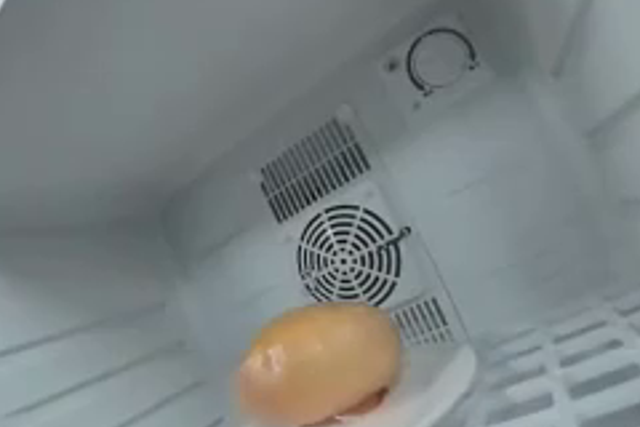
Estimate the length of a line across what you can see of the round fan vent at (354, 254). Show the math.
Real size ≈ 8.2 cm
Opposite edges: (297, 248), (400, 260)
Size in the image = √((400 − 297)² + (260 − 248)²) = 104 px
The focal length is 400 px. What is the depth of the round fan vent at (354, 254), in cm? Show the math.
Distance from the camera = focal length × real size ÷ size in the image = 400 × 8.2 ÷ 104 = 31.5 cm
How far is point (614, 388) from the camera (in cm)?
12.0
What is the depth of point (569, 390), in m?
0.136
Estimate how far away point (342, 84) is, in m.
0.283
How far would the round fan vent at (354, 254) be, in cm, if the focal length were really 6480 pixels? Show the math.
Distance from the camera = focal length × real size ÷ size in the image = 6480 × 8.2 ÷ 104 = 510.9 cm
